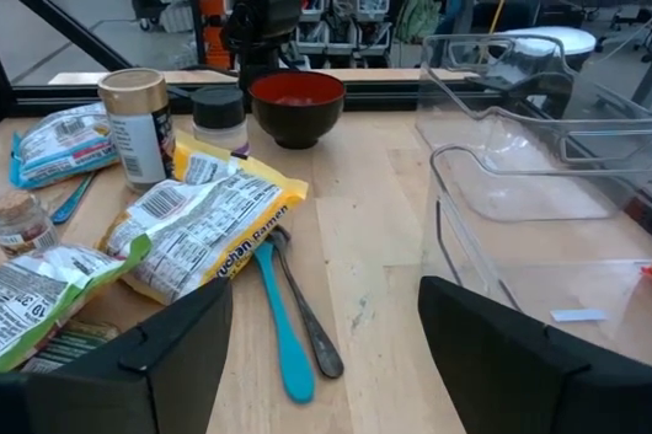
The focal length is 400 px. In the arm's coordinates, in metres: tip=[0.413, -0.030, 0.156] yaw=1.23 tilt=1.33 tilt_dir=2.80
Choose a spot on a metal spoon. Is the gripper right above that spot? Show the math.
Metal spoon: at (329, 360)
Where the gripper would land: below the picture
Offset right in the picture ≈ 0.016 m
Offset up in the picture ≈ 0.082 m
Picture right, in the arm's axes = (cos(yaw), sin(yaw)) = (cos(1.23), sin(1.23)) = (0.334, 0.942)
Picture up, in the arm's axes = (-sin(yaw), cos(yaw)) = (-0.942, 0.334)
Move = offset right * picture right + offset up * picture up = 0.016 * (0.334, 0.942) + 0.082 * (-0.942, 0.334) = (-0.072, 0.042) m
New position = tip + move = (0.413, -0.030) + (-0.072, 0.042) = (0.341, 0.012) m
Length of the move = sqrt((-0.072)^2 + 0.042^2) = 0.083 m
Lined up (within 0.02 m)? 0.083 >= 0.02, so no
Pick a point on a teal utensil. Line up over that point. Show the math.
Teal utensil: at (293, 360)
Where the gripper would land: below the picture
Offset right in the picture ≈ -0.006 m
Offset up in the picture ≈ 0.081 m
Picture right, in the arm's axes = (cos(yaw), sin(yaw)) = (cos(1.23), sin(1.23)) = (0.334, 0.942)
Picture up, in the arm's axes = (-sin(yaw), cos(yaw)) = (-0.942, 0.334)
Move = offset right * picture right + offset up * picture up = -0.006 * (0.334, 0.942) + 0.081 * (-0.942, 0.334) = (-0.078, 0.021) m
New position = tip + move = (0.413, -0.030) + (-0.078, 0.021) = (0.335, -0.009) m
Length of the move = sqrt((-0.078)^2 + 0.021^2) = 0.081 m
Lined up before the move (within 0.02 m)? 0.081 >= 0.02, so no
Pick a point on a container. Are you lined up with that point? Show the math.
Container: at (132, 90)
Where the gripper would land: below the picture
Offset right in the picture ≈ -0.144 m
Offset up in the picture ≈ 0.268 m
Picture right, in the arm's axes = (cos(yaw), sin(yaw)) = (cos(1.23), sin(1.23)) = (0.334, 0.942)
Picture up, in the arm's axes = (-sin(yaw), cos(yaw)) = (-0.942, 0.334)
Move = offset right * picture right + offset up * picture up = -0.144 * (0.334, 0.942) + 0.268 * (-0.942, 0.334) = (-0.301, -0.046) m
New position = tip + move = (0.413, -0.030) + (-0.301, -0.046) = (0.112, -0.076) m
Length of the move = sqrt((-0.301)^2 + (-0.046)^2) = 0.304 m
Lined up (within 0.02 m)? 0.304 >= 0.02, so no
